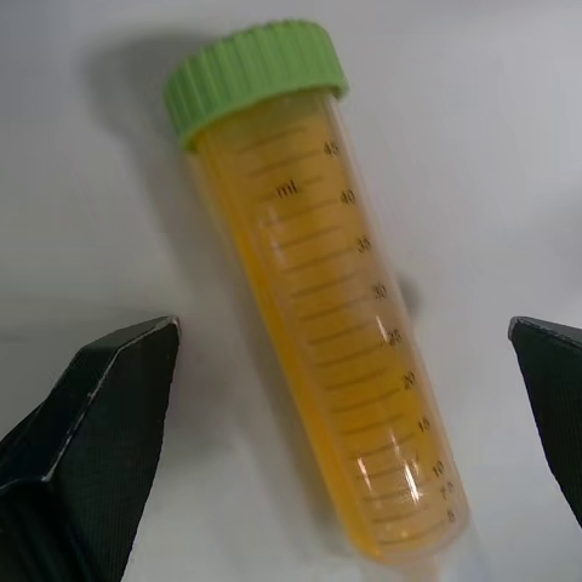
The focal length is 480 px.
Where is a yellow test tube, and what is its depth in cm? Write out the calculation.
Location: (326, 364)
Opposite edges: (234, 34), (429, 555)
Span in pixels = sqrt((429 - 234)^2 + (555 - 34)^2) = 556 px
True span ≈ 12.0 cm
Depth = focal length * true span / span in pixels = 480 * 12.0 / 556 = 10.4 cm
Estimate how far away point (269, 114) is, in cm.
9.6
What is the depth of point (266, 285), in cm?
10.4
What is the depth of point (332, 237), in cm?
10.0
